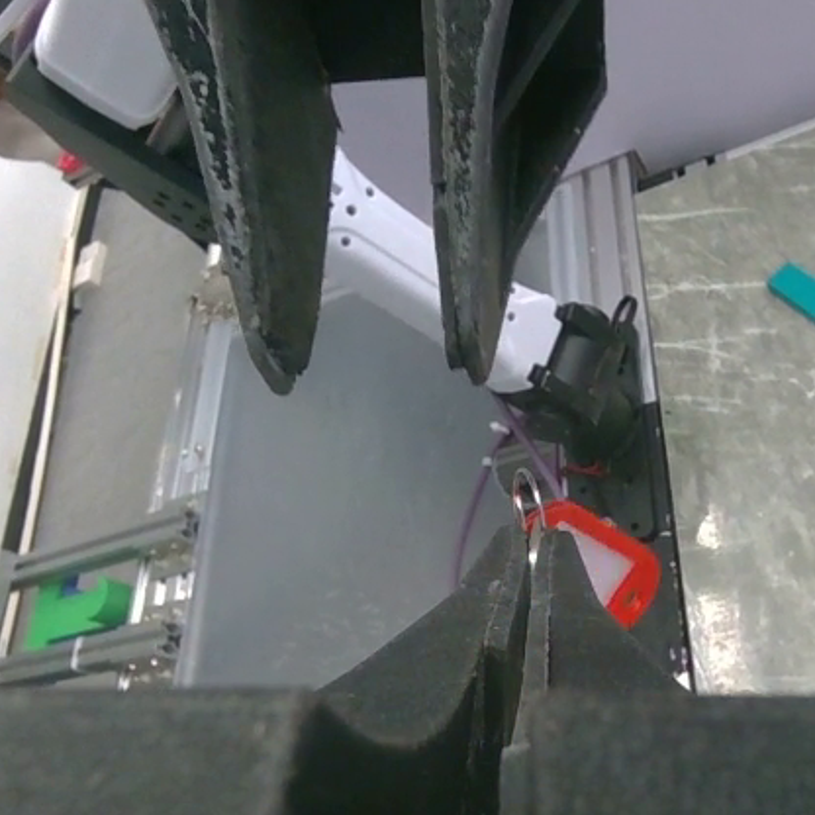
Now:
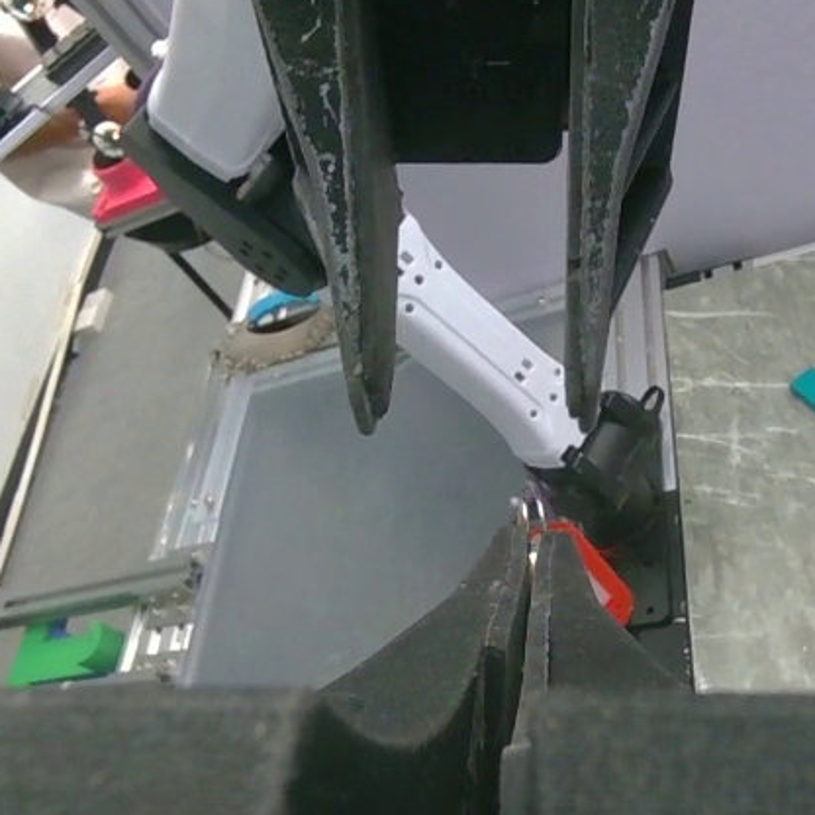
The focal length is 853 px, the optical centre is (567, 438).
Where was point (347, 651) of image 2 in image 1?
[343, 588]
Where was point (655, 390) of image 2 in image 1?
[628, 300]
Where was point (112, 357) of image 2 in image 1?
[114, 310]
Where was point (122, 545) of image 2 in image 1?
[144, 496]
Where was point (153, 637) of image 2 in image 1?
[159, 588]
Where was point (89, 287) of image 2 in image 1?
[82, 241]
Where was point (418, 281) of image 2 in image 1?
[350, 211]
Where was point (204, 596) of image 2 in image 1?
[203, 544]
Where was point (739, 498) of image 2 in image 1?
[720, 405]
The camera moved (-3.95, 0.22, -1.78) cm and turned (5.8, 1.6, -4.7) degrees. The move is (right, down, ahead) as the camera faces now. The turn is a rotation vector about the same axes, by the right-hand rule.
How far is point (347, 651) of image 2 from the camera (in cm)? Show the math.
Same point in image 1: (343, 588)
Lens distortion: small
Without the rotation = (343, 588) rotated by (-5.8, -1.6, 4.7) degrees = (296, 660)
Shift in x = 296 - 347 = -51 px
Pixels from centre = 296 - 567 = -271 px
Depth = (focal length · move right - pixels from centre · move ahead) / shift = (853 · (-3.95) - (-271) · (-1.78)) / (-51) = (-3369.35 - 482.38) / (-51) = -3851.73 / (-51) = 75.5 cm
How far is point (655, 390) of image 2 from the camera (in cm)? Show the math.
Same point in image 1: (628, 300)
Lens distortion: small
Without the rotation = (628, 300) rotated by (-5.8, -1.6, 4.7) degrees = (611, 392)
Shift in x = 611 - 655 = -44 px
Pixels from centre = 611 - 567 = 44 px
Depth = (focal length · move right - pixels from centre · move ahead) / shift = (853 · (-3.95) - 44 · (-1.78)) / (-44) = (-3369.35 - (-78.32)) / (-44) = -3291.03 / (-44) = 74.8 cm
